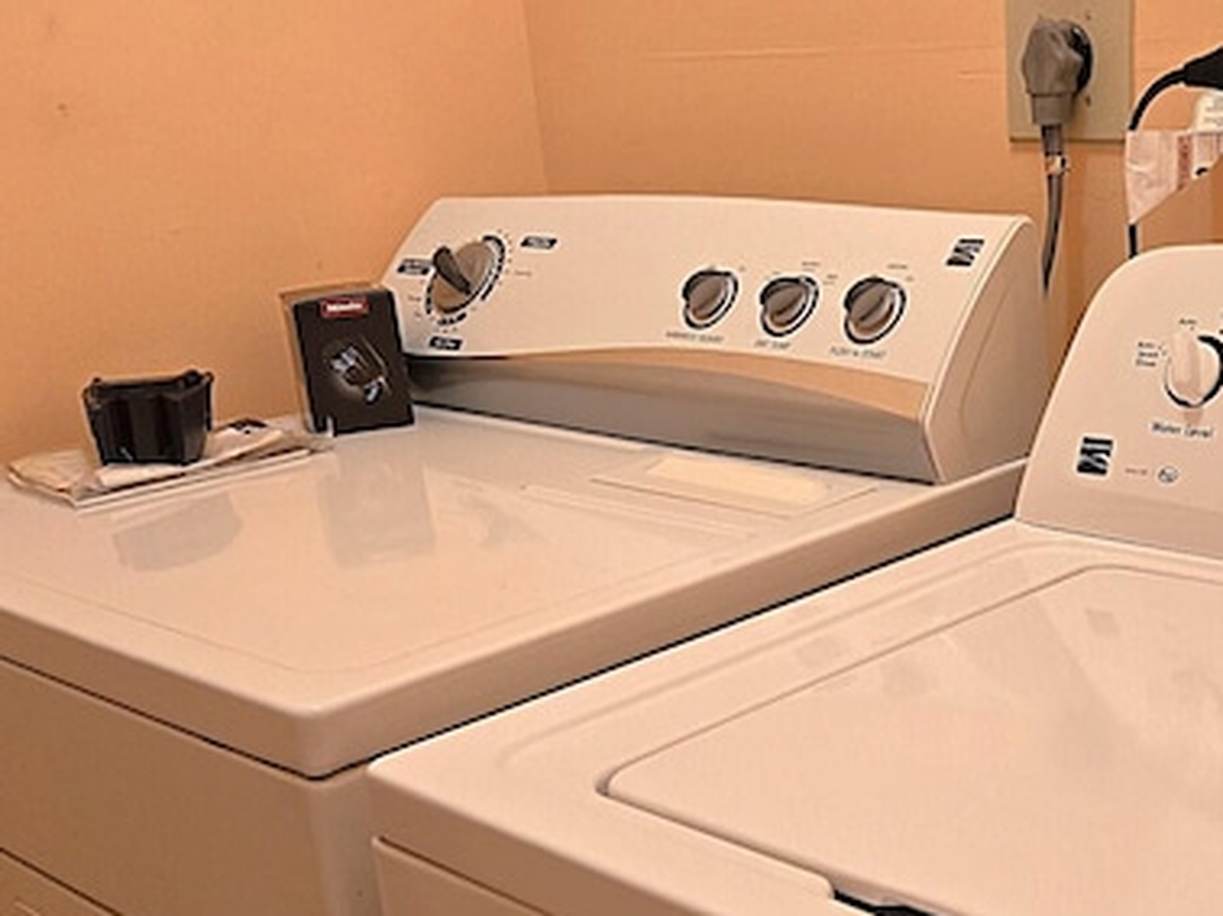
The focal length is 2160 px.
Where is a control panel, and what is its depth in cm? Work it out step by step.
Position in the image: (732, 322)
Edges: (389, 283), (1043, 354)
Size in the image = √((1043 − 389)² + (354 − 283)²) = 658 px
True size ≈ 44.0 cm
Distance = focal length × true size / size in the image = 2160 × 44.0 / 658 = 144.4 cm
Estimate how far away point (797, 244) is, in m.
1.440
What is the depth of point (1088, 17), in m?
1.428
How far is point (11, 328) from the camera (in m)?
1.532
